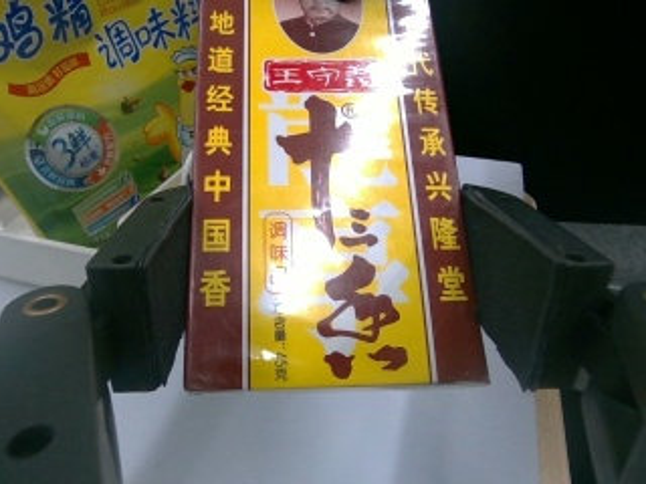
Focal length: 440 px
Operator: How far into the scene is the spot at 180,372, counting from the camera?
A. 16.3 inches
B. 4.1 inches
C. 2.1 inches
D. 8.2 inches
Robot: D
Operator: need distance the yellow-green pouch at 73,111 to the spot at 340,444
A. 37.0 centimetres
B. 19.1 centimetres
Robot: B
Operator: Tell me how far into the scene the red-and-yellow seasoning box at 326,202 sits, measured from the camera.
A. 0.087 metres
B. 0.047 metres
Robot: A
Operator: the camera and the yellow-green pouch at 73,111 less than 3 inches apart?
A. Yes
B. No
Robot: B
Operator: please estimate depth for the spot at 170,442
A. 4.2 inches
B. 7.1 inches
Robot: B
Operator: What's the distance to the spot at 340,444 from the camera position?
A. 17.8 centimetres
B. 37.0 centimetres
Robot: A
